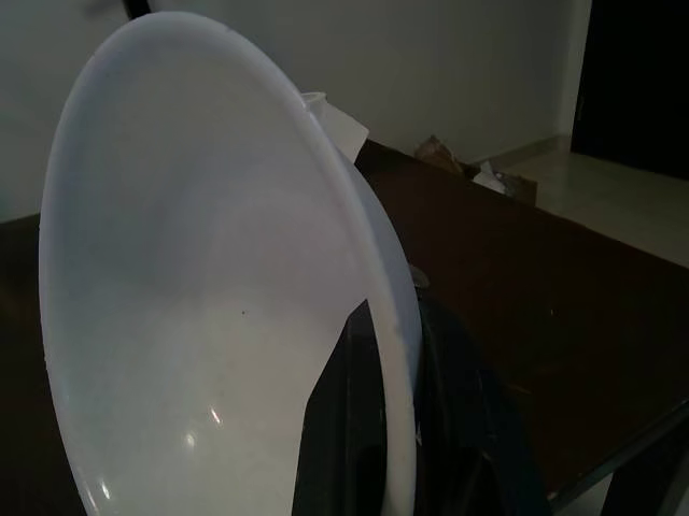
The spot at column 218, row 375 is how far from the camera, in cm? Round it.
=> 15 centimeters
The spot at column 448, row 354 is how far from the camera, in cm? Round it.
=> 7 centimeters
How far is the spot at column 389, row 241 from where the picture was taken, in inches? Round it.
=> 3 inches
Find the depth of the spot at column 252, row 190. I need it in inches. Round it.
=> 5 inches
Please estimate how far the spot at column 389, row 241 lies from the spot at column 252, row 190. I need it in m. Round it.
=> 0.07 meters
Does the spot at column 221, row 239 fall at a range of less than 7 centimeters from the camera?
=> no
